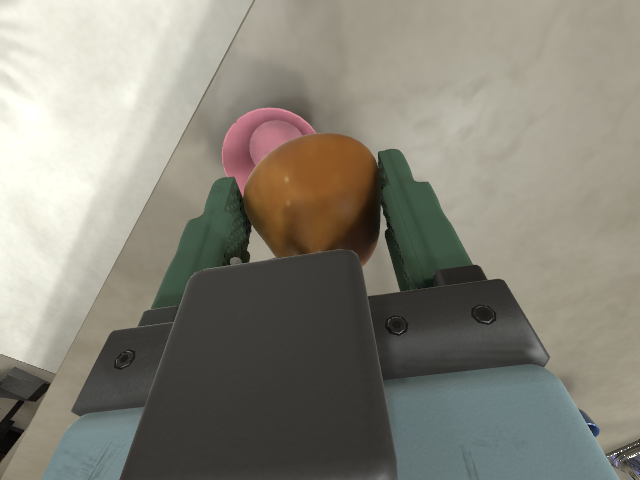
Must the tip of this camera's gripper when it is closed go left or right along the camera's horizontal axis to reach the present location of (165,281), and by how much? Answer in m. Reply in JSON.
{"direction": "left", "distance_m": 0.045}

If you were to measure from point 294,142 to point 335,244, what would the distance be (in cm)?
4.6

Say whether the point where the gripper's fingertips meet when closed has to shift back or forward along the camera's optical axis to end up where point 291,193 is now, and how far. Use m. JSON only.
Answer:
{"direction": "back", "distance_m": 0.031}

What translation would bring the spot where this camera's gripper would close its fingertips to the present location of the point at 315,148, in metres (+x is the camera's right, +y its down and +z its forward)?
(0.003, -0.012, -0.028)

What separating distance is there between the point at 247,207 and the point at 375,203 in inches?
2.18

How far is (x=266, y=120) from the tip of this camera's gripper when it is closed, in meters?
0.09

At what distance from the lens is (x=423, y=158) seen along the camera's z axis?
23.9 centimetres

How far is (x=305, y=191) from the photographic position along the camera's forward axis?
123mm

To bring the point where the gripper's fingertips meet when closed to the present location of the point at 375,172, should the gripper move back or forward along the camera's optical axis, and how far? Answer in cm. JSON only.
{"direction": "back", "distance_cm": 1.8}

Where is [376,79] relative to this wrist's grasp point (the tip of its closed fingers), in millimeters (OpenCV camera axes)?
(41, -80, 55)

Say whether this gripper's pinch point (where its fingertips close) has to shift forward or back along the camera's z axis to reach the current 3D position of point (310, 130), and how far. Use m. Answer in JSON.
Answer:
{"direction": "forward", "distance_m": 0.044}

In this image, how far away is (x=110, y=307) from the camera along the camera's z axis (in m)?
0.31

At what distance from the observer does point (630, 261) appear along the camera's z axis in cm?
28.8

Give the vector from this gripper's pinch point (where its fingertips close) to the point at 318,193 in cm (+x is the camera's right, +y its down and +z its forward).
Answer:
(0.4, 0.7, -3.4)

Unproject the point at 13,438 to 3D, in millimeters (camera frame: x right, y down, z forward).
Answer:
(-1940, 1257, 2060)

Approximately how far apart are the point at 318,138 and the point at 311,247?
47 millimetres

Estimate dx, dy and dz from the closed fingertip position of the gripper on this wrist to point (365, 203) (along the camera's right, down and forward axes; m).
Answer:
(0.023, 0.010, -0.028)

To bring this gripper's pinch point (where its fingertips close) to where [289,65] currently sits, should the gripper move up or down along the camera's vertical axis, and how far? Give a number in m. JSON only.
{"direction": "up", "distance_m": 0.087}

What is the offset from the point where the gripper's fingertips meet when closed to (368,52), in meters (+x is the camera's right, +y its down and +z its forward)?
(0.035, -0.093, 0.047)

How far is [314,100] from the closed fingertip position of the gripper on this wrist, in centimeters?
9.2
